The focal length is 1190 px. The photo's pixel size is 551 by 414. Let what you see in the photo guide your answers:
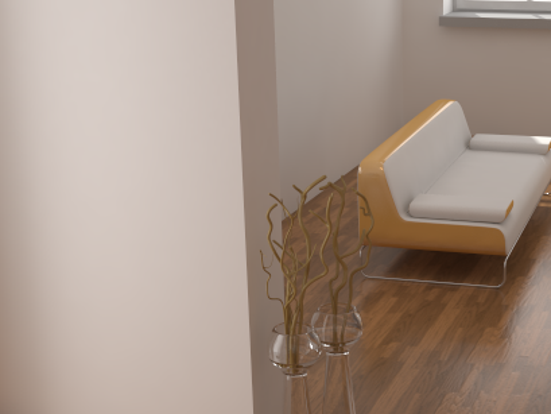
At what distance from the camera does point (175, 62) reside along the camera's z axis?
167 inches

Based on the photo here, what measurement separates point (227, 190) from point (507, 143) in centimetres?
395

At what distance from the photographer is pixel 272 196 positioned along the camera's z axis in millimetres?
4125

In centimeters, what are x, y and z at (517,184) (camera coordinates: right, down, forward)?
(144, -14, 702)

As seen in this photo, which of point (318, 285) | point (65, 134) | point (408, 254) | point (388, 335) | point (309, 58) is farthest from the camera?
point (309, 58)

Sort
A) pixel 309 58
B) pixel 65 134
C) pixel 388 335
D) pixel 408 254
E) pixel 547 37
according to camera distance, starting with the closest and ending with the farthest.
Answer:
1. pixel 65 134
2. pixel 388 335
3. pixel 408 254
4. pixel 309 58
5. pixel 547 37

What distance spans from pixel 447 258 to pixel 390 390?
1871 mm

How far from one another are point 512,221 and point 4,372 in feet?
9.51

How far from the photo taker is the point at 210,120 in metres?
4.25

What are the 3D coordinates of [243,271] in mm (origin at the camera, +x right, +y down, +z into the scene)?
(-115, 235, 4359)

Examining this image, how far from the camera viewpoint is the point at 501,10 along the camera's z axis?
10028mm

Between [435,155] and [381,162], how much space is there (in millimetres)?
948

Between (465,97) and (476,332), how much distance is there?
180 inches

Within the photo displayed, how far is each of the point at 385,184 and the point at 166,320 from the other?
217 centimetres

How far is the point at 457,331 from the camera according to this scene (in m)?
5.76

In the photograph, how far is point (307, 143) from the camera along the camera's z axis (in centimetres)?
809

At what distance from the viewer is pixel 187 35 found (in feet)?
13.8

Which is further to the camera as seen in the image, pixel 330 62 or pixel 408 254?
pixel 330 62

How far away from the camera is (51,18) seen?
438 centimetres

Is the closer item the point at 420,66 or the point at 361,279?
the point at 361,279

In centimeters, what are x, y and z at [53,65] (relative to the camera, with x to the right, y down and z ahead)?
(-80, -51, 443)

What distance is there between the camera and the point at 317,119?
27.0 ft

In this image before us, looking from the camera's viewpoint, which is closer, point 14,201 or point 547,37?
point 14,201
